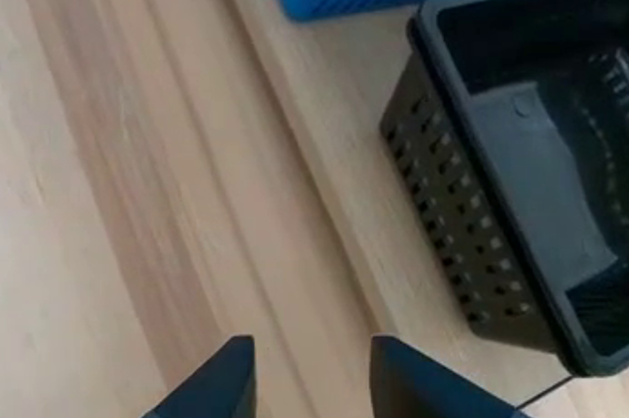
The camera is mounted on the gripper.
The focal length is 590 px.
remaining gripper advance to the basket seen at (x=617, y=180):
14.3 cm
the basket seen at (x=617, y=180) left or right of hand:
right
